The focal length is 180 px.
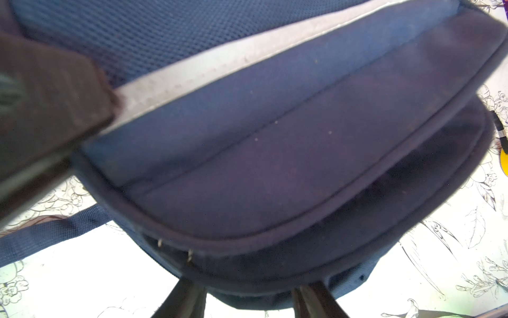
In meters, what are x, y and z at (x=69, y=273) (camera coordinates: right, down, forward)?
(-0.172, 0.107, 0.172)

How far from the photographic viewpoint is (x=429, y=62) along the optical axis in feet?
0.24

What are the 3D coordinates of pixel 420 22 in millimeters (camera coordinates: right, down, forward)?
(73, -52, 76)

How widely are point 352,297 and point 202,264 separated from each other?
0.25m

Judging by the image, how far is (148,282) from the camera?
7.17 inches

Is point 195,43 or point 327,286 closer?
point 195,43

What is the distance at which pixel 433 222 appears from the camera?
24.9 cm

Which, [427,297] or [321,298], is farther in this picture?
[427,297]

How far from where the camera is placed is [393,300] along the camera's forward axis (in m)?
0.23

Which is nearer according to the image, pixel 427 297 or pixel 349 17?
pixel 349 17

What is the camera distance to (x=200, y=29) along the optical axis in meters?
0.05

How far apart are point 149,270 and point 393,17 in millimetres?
254

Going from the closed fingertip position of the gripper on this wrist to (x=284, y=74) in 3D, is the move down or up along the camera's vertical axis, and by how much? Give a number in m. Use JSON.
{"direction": "up", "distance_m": 0.075}

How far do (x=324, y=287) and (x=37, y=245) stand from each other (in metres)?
0.25

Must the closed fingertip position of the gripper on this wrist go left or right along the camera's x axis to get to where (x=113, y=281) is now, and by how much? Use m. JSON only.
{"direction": "left", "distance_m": 0.133}

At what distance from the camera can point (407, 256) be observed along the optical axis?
0.777 feet

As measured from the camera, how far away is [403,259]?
235mm

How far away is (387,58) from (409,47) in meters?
0.01

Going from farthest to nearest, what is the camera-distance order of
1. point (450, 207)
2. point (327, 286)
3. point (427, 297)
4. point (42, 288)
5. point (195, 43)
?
point (450, 207) → point (427, 297) → point (42, 288) → point (327, 286) → point (195, 43)

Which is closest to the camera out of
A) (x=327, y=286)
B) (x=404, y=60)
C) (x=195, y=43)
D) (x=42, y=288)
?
(x=195, y=43)

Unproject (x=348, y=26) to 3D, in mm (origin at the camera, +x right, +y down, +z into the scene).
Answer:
(36, -43, 65)

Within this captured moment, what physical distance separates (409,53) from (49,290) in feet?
1.03

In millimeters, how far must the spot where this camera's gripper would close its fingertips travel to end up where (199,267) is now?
38

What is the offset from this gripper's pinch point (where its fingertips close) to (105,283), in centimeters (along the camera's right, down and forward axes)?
(-14.0, 6.8, 8.2)

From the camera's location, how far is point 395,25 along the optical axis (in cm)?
7.2

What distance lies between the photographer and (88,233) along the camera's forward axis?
7.00 inches

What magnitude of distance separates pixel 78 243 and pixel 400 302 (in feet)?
1.24
